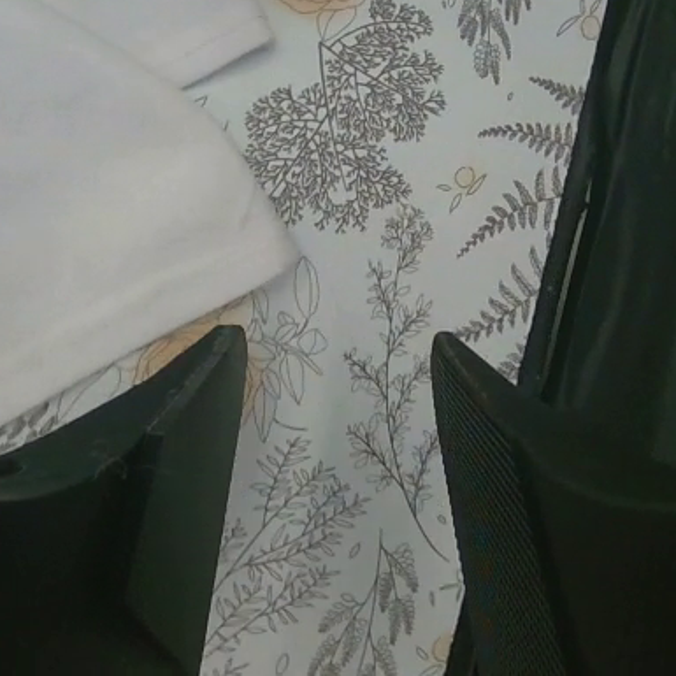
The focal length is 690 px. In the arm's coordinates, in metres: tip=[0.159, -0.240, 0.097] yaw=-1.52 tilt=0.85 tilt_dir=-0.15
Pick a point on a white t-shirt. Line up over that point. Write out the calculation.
White t-shirt: at (20, 209)
Spot straight below the gripper: (282, 302)
Gap right in the picture ≈ -0.082 m
Gap up in the picture ≈ 0.031 m
Picture right, in the arm's axes = (cos(yaw), sin(yaw)) = (cos(-1.52), sin(-1.52)) = (0.051, -0.999)
Picture up, in the arm's axes = (-sin(yaw), cos(yaw)) = (0.999, 0.051)
Move = gap right × picture right + gap up × picture up = -0.082 × (0.051, -0.999) + 0.031 × (0.999, 0.051) = (0.027, 0.083) m
Target = tip + move = (0.159, -0.240) + (0.027, 0.083) = (0.186, -0.157) m
Distance to move = √(0.027² + 0.083²) = 0.087 m
Lined up before moving (within 0.02 m)? 0.087 ≥ 0.02, so no
